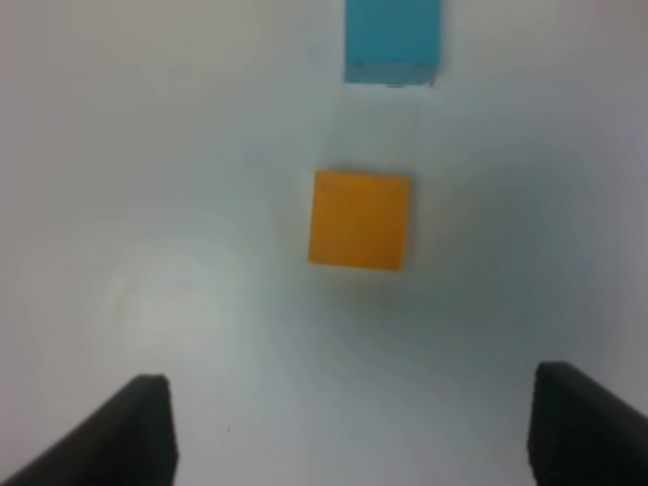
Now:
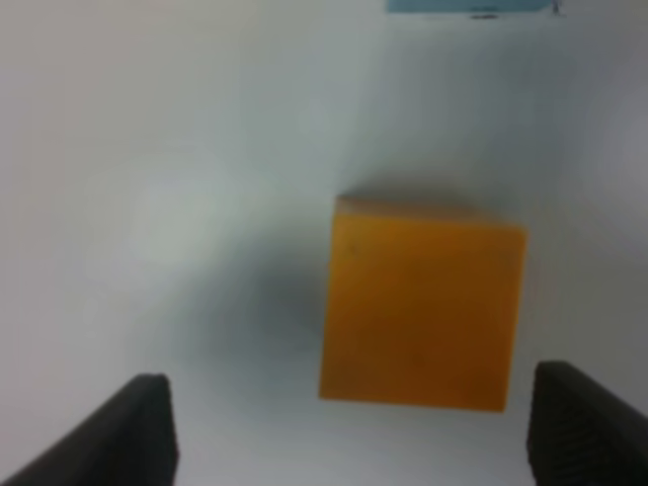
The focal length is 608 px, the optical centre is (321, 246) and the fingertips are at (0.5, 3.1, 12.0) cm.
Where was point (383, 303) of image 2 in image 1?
[340, 214]
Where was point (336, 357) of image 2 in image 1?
[317, 241]
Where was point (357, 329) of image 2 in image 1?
[328, 226]
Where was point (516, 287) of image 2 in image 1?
[406, 206]
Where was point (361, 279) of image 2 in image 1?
[329, 202]
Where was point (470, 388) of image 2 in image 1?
[382, 257]
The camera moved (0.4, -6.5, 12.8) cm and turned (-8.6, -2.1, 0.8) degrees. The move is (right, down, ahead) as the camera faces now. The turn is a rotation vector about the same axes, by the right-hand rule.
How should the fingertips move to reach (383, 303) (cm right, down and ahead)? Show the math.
Match in image 1: (340, 214)
Lens distortion: small
Corrected for the turn = (340, 214) rotated by (8.6, 2.1, -0.8) degrees = (362, 120)
Disparity in y = 120 - 303 = -183 px
Pixels from centre = 120 - 246 = -126 px
Depth = (focal length * move down - pixels from centre * move ahead) / disparity = (608 * (-6.5) - (-126) * 12.8) / (-183) = (-3952 - (-1612.8)) / (-183) = -2339.2 / (-183) = 12.8 cm
Right of the camera = (x - centre x) * depth / focal length = (383 - 321) * 12.8 / 608 = 1.3 cm
Down from the camera = (y - centre y) * depth / focal length = (303 - 246) * 12.8 / 608 = 1.2 cm
Offset = (right, down, depth) - fingertips = (1.3, 1.2, 12.8) - (0.5, 3.1, 12.0) = (0.8, -1.9, 0.8) cm
Between the fingers? maybe
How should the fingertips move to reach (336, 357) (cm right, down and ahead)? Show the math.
Match in image 1: (317, 241)
Lens distortion: small
Corrected for the turn = (317, 241) rotated by (8.6, 2.1, -0.8) degrees = (339, 149)
Disparity in y = 149 - 357 = -208 px
Pixels from centre = 149 - 246 = -97 px
Depth = (focal length * move down - pixels from centre * move ahead) / disparity = (608 * (-6.5) - (-97) * 12.8) / (-208) = (-3952 - (-1241.6)) / (-208) = -2710.4 / (-208) = 13.0 cm
Right of the camera = (x - centre x) * depth / focal length = (336 - 321) * 13.0 / 608 = 0.3 cm
Down from the camera = (y - centre y) * depth / focal length = (357 - 246) * 13.0 / 608 = 2.4 cm
Offset = (right, down, depth) - fingertips = (0.3, 2.4, 13.0) - (0.5, 3.1, 12.0) = (-0.2, -0.7, 1.0) cm
Between the fingers? maybe
